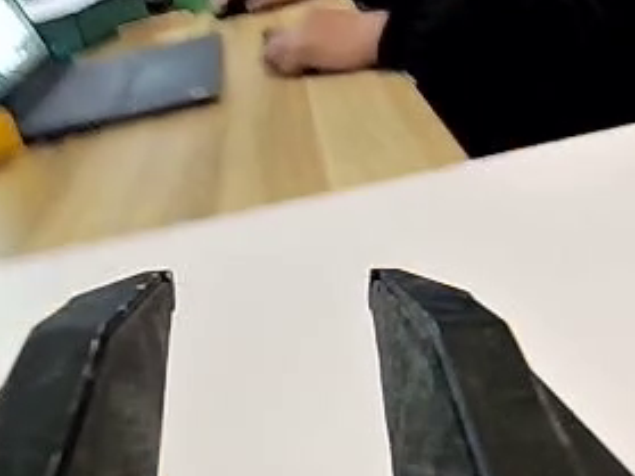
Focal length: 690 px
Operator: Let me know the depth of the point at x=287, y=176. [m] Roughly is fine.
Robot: About 0.53 meters from the camera.
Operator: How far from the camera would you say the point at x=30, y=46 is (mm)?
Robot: The point at x=30, y=46 sits about 1001 millimeters away.
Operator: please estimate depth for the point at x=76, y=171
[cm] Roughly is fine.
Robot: About 61 centimeters.
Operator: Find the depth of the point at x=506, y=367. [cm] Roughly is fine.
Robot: That's 7 centimeters.
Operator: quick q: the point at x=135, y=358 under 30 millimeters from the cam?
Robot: No
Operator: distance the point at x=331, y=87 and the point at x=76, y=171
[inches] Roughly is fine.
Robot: Straight line: 11 inches.
